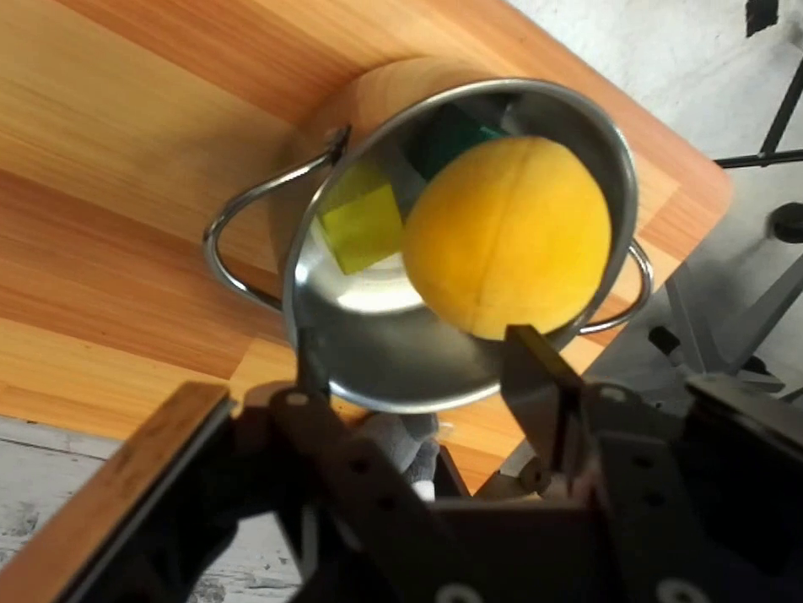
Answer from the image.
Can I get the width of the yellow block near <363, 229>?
~3.0 cm
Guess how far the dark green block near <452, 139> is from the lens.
~23.7 cm
